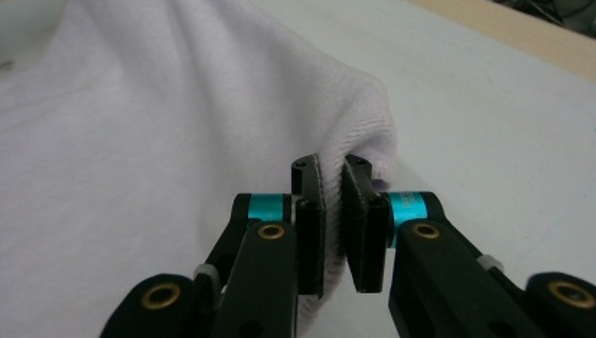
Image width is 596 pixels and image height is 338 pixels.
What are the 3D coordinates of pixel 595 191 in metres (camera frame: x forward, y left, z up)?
(0.166, -0.157, -0.012)

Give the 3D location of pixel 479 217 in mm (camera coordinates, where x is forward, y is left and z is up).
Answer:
(165, -96, -26)

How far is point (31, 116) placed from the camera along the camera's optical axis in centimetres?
26.2

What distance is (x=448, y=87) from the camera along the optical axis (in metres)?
0.219

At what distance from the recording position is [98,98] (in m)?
0.261

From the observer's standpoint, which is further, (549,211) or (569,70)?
(569,70)

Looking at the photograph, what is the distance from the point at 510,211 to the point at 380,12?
0.203 metres

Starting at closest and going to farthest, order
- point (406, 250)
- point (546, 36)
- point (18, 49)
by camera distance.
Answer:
1. point (406, 250)
2. point (546, 36)
3. point (18, 49)

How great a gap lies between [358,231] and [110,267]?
15.7 centimetres

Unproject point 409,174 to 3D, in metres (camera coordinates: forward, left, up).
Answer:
(0.184, -0.065, -0.003)

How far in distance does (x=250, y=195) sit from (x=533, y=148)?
0.592 feet

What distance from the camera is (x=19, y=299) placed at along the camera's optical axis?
6.71 inches

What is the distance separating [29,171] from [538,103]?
35.4cm

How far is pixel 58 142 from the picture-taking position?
0.238 metres

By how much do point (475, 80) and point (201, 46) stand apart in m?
0.194

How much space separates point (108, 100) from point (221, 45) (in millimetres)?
116

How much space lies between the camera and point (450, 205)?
171 mm

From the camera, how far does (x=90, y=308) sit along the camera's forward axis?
0.162 m

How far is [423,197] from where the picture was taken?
0.277 feet

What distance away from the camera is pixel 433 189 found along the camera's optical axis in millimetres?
177

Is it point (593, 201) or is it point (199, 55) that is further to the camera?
point (199, 55)

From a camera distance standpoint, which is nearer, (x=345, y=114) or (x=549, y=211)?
(x=345, y=114)

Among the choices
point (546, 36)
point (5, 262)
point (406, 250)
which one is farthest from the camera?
point (546, 36)
